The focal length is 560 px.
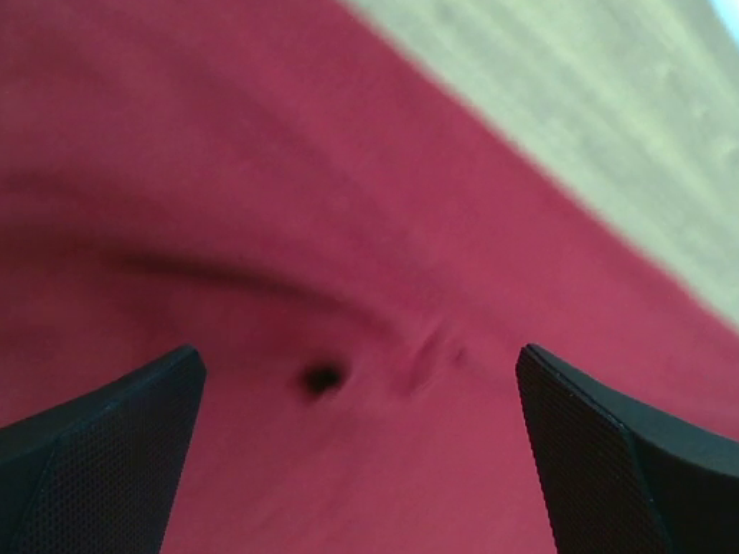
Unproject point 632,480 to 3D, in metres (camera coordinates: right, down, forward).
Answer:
(0.039, 0.030, 0.082)

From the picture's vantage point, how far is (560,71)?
0.953 ft

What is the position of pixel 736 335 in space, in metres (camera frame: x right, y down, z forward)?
(0.277, 0.044, 0.413)

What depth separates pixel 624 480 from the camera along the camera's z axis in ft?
0.276

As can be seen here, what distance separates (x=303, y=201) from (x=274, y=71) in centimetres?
5.0

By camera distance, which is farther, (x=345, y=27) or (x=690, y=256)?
(x=690, y=256)

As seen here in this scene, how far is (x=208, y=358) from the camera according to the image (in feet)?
0.703

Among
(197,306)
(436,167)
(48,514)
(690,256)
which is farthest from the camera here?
(690,256)

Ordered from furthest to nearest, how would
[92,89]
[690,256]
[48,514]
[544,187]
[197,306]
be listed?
[690,256]
[544,187]
[197,306]
[92,89]
[48,514]

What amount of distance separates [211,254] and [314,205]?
0.046m

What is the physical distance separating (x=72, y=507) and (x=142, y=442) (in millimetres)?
26

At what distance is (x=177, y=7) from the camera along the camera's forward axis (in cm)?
19.3

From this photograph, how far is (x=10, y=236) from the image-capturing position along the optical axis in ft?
0.582

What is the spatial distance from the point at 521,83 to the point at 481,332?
0.125m

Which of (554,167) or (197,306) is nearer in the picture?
(197,306)

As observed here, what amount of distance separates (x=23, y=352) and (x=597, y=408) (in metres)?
0.176

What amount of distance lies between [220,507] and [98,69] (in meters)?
0.169

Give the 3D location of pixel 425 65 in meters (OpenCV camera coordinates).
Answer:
(0.025, -0.093, 0.248)

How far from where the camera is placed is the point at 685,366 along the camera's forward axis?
381mm

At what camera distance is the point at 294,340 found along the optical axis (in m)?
0.230

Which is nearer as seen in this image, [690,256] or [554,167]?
[554,167]

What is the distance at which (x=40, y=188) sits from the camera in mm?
179

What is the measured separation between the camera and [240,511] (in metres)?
0.231
